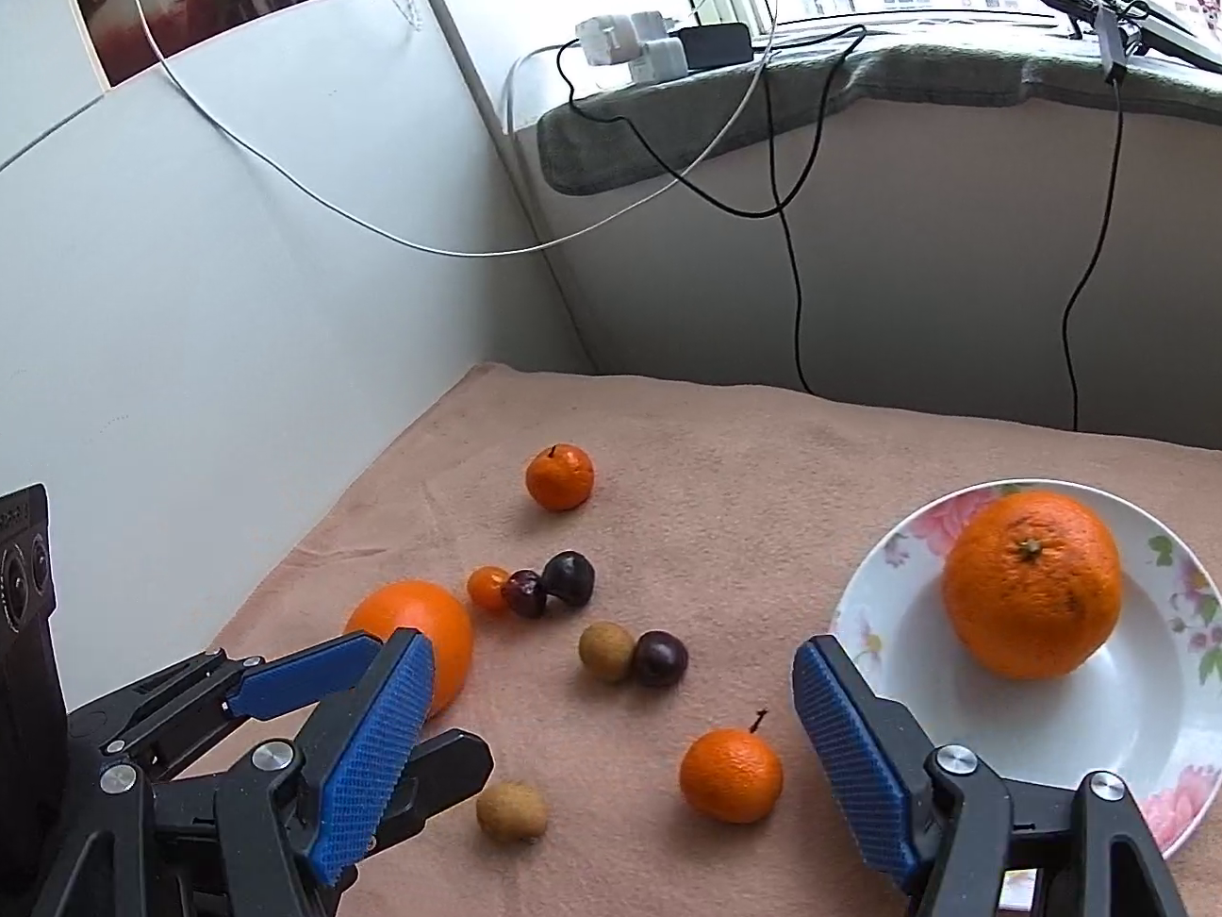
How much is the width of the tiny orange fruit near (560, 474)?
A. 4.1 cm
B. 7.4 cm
A
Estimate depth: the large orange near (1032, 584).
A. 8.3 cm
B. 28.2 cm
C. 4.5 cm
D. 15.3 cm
D
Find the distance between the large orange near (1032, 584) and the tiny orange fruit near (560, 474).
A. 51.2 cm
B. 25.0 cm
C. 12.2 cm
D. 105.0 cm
B
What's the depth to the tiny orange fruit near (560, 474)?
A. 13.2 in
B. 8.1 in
A
